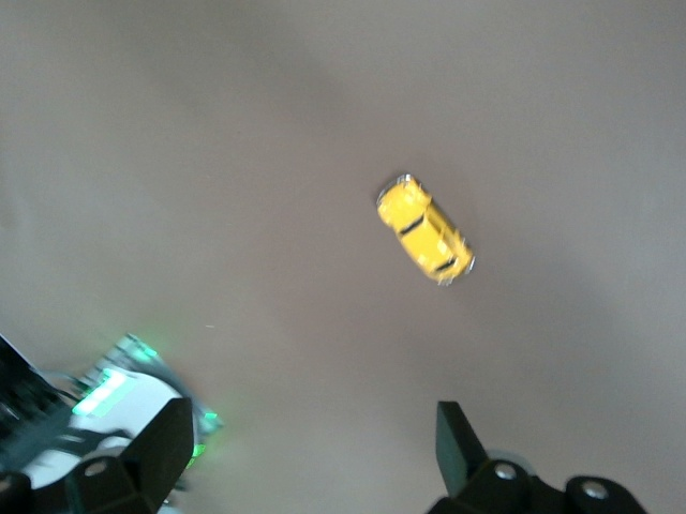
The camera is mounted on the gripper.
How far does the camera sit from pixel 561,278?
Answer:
Estimated at 0.386 metres.
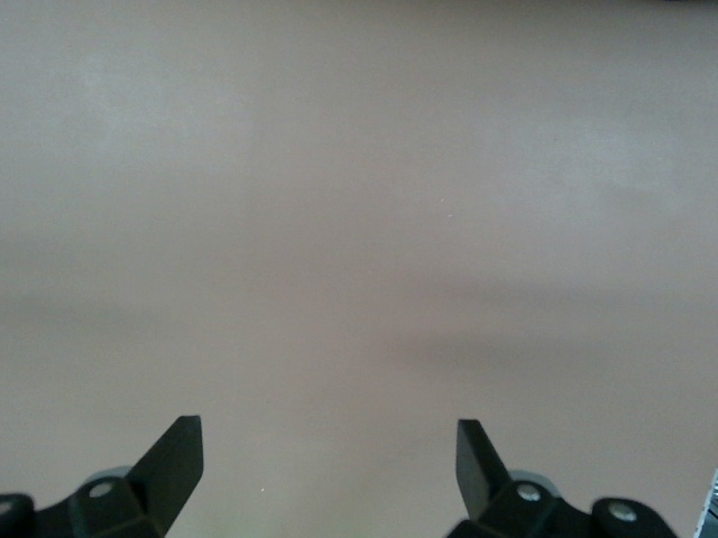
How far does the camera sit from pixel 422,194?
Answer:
Estimated at 0.556 metres.
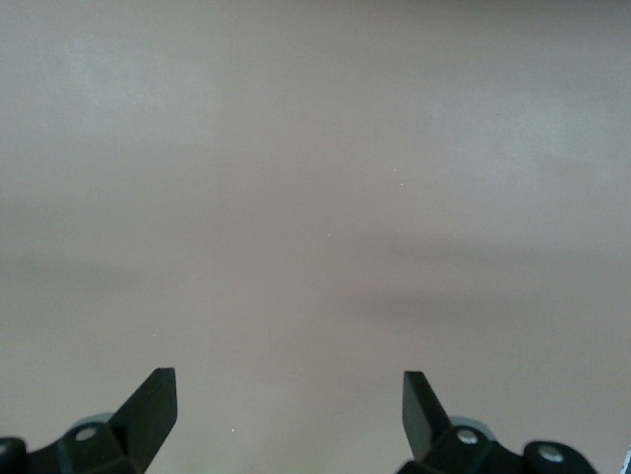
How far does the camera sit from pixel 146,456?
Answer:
Estimated at 0.123 metres.
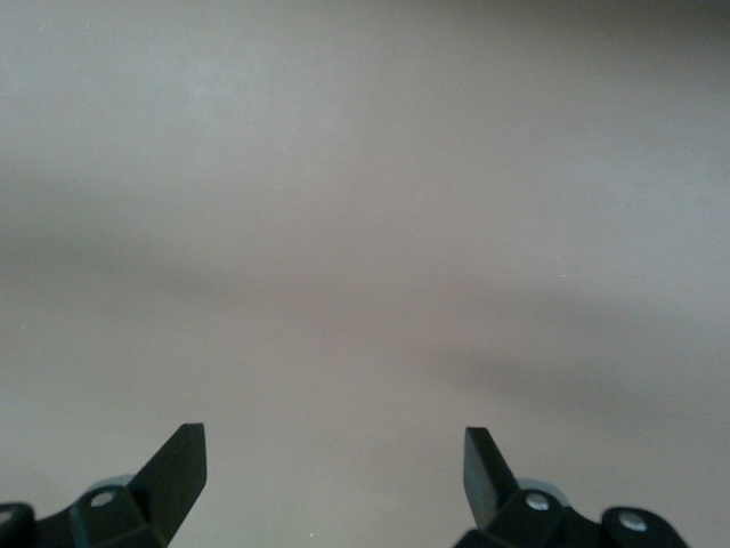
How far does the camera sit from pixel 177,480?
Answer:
Estimated at 0.127 metres.
